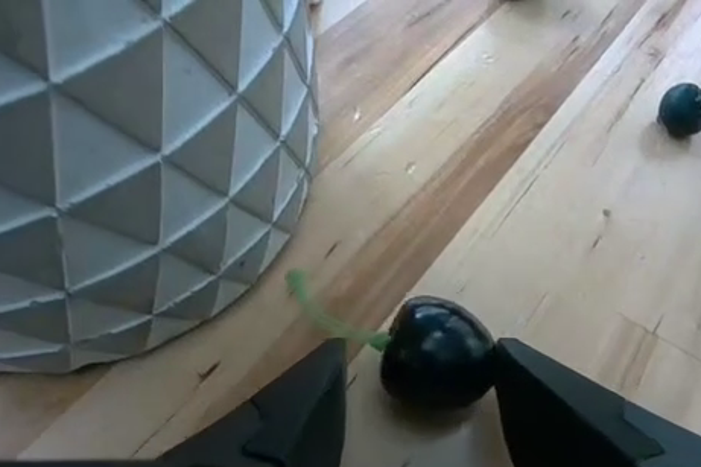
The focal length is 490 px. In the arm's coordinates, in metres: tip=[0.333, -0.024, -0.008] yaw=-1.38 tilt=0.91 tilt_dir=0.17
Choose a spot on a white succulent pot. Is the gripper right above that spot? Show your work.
White succulent pot: pixel (105, 123)
Spot straight below the gripper: (430, 364)
Offset right in the image ≈ -0.050 m
Offset up in the image ≈ 0.013 m
Image right, in the arm's axes = (cos(yaw), sin(yaw)) = (cos(-1.38), sin(-1.38)) = (0.190, -0.982)
Image up, in the arm's axes = (-sin(yaw), cos(yaw)) = (0.982, 0.190)
Move = offset right × image right + offset up × image up = -0.050 × (0.190, -0.982) + 0.013 × (0.982, 0.190) = (0.003, 0.052) m
New position = tip + move = (0.333, -0.024) + (0.003, 0.052) = (0.336, 0.028) m
Length of the move = √(0.003² + 0.052²) = 0.052 m
Lined up (within 0.02 m)? 0.052 ≥ 0.02, so no
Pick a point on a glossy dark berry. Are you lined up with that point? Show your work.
Glossy dark berry: pixel (683, 113)
Spot straight below the gripper: (430, 364)
Offset right in the image ≈ 0.082 m
Offset up in the image ≈ 0.081 m
Image right, in the arm's axes = (cos(yaw), sin(yaw)) = (cos(-1.38), sin(-1.38)) = (0.190, -0.982)
Image up, in the arm's axes = (-sin(yaw), cos(yaw)) = (0.982, 0.190)
Move = offset right × image right + offset up × image up = 0.082 × (0.190, -0.982) + 0.081 × (0.982, 0.190) = (0.095, -0.065) m
New position = tip + move = (0.333, -0.024) + (0.095, -0.065) = (0.428, -0.089) m
Length of the move = √(0.095² + (-0.065)²) = 0.115 m
Lined up (within 0.02 m)? 0.115 ≥ 0.02, so no
